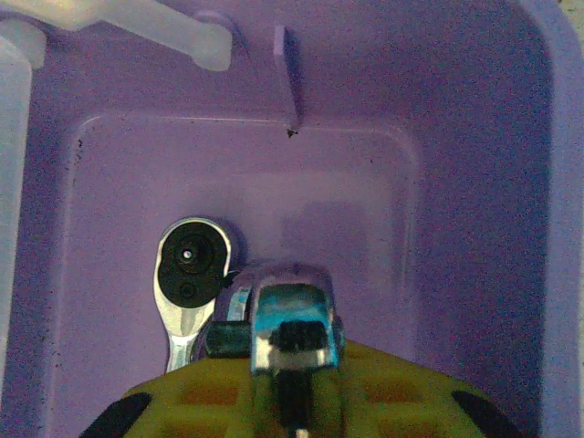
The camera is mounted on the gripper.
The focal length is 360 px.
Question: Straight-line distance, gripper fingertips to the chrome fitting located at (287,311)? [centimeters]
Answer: The gap is 3.8 cm.

